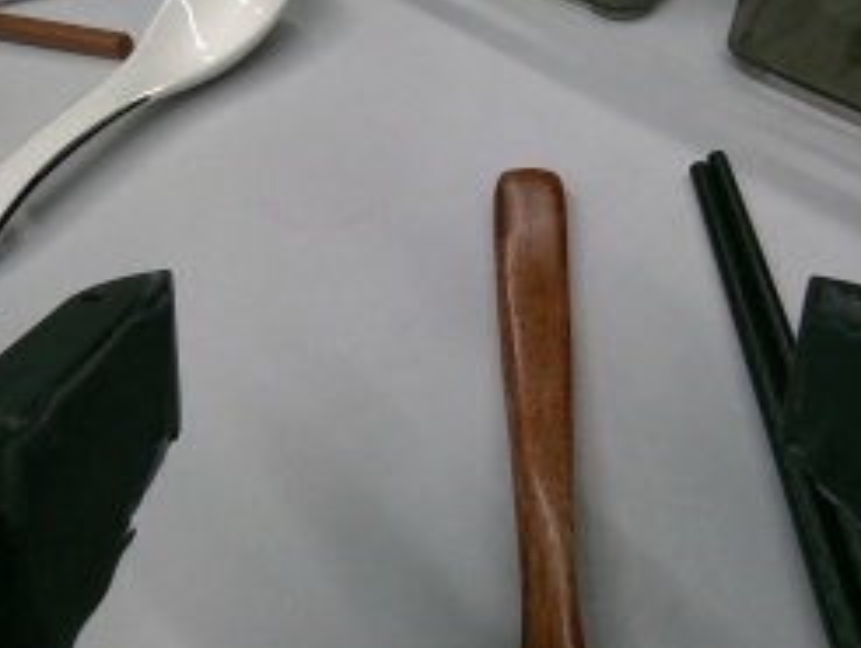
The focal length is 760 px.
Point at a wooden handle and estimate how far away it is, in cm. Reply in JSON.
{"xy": [526, 194], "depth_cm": 16.9}
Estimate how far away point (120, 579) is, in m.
0.13
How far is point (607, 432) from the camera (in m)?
0.14
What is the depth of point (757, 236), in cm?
16.2
